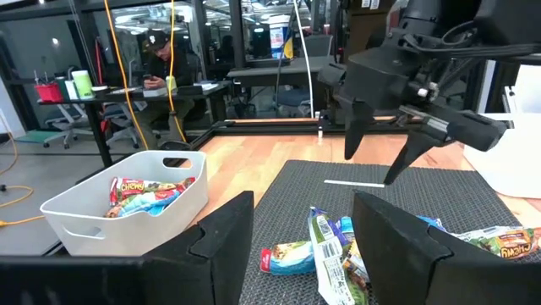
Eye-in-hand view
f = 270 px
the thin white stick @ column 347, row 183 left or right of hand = Right
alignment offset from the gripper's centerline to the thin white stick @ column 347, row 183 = Right: 12.3 centimeters, then down: 16.2 centimeters
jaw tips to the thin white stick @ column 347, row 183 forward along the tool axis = 35.3 centimeters
